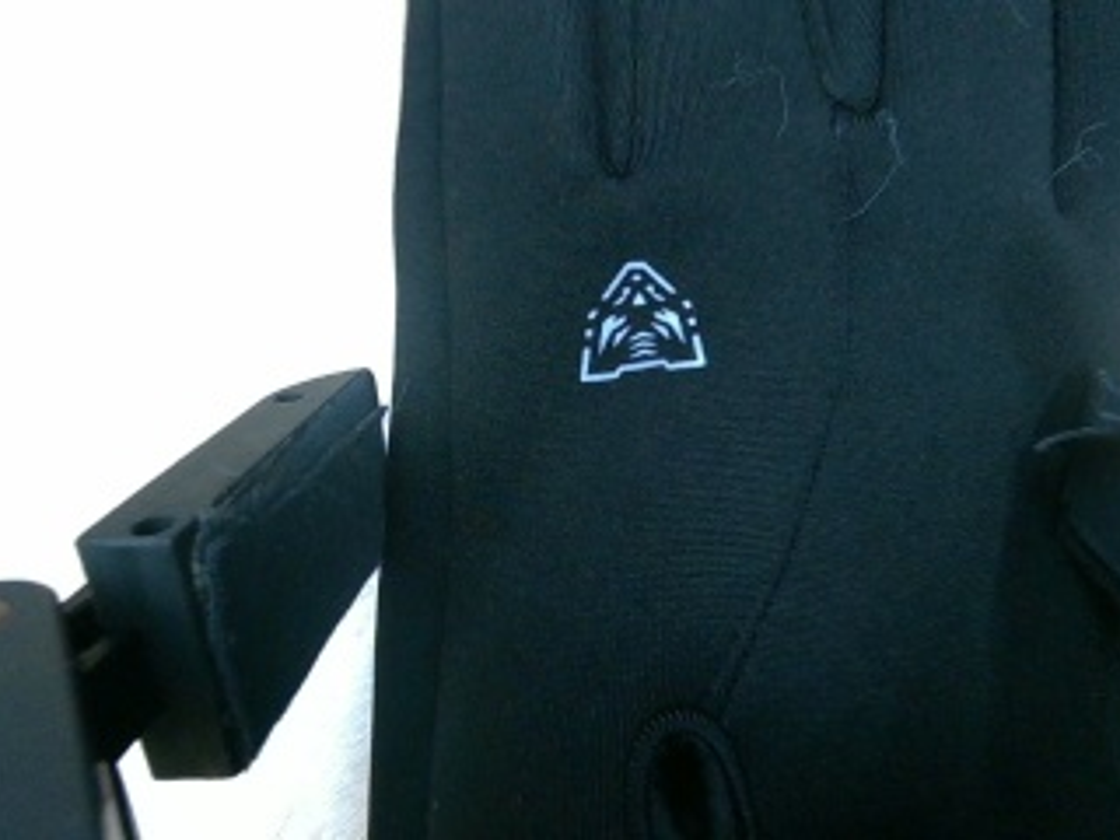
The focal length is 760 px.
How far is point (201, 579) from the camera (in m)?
0.06
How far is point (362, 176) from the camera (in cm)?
11.7
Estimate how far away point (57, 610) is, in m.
0.06
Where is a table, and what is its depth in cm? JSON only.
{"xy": [124, 211], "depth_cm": 11.8}
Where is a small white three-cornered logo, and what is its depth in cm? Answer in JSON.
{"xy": [642, 323], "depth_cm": 9.7}
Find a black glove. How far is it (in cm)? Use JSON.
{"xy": [771, 456], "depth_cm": 9.2}
